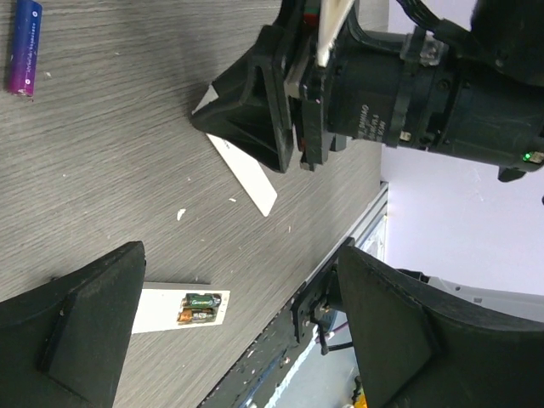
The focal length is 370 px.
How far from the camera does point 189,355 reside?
0.318 m

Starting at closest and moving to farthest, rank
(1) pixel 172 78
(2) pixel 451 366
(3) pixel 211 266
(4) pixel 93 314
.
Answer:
(2) pixel 451 366 → (4) pixel 93 314 → (1) pixel 172 78 → (3) pixel 211 266

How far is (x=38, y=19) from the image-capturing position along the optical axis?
0.539ft

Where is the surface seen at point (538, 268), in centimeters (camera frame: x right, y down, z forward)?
(48.8, 11.8, 70.4)

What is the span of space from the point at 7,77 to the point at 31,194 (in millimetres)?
58

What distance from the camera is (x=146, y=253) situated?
25.7cm

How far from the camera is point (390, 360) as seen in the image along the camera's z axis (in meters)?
0.097

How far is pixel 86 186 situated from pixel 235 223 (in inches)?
6.17

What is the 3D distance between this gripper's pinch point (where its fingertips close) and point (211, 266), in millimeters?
182

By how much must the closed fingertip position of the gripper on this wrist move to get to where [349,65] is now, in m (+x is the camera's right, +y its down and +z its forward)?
(0.052, -0.087, 0.036)

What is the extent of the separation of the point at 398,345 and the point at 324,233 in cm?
44.2

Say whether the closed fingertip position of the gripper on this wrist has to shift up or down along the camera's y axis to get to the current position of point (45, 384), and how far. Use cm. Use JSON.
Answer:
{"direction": "down", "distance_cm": 1.9}

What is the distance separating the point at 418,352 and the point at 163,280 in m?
0.227

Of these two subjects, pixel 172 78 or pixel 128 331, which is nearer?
pixel 128 331

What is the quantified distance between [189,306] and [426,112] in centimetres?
20.4

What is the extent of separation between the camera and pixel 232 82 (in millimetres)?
257

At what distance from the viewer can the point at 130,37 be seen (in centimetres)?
21.7

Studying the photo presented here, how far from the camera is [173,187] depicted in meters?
0.269

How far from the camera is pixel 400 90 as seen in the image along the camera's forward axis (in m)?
0.178

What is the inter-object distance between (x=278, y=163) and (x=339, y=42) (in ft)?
0.294

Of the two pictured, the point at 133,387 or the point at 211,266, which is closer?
the point at 133,387

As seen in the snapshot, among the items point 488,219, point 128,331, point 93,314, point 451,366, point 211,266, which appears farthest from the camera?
point 488,219

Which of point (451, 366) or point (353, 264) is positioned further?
point (353, 264)

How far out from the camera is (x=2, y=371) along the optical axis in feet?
0.195

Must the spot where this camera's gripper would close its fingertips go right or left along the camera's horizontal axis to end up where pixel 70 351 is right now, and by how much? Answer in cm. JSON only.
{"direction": "left", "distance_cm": 3.4}

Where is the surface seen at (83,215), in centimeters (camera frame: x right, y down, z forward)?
(-11.2, 0.7, 21.0)

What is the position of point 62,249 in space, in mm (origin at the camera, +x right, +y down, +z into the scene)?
(-120, 26, 202)
